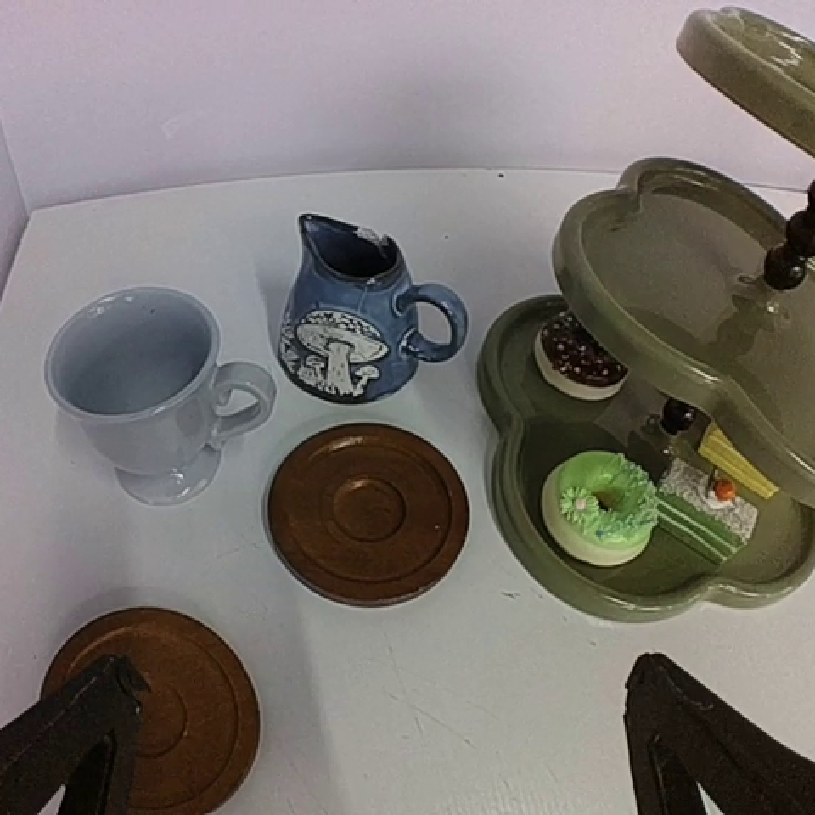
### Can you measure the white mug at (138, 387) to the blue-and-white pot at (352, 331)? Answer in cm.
About 12.7 cm.

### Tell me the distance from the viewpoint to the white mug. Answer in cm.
About 30.6 cm.

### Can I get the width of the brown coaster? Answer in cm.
About 11.0 cm.

